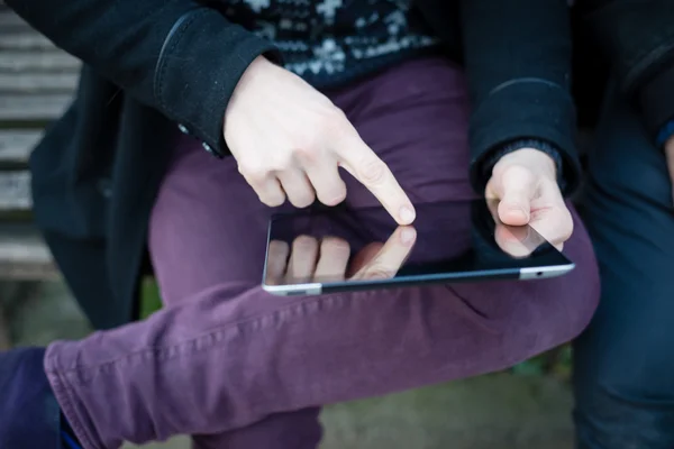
Q1. What depth would a depth sensor at the camera report for the tablet at (401, 249)? Tell me briefly.
A1. About 688 mm from the camera.

Q2. How far is the jacket cuff at (205, 72) from me, looking through this camera? Tell me briefly.
A2. About 706 mm from the camera.

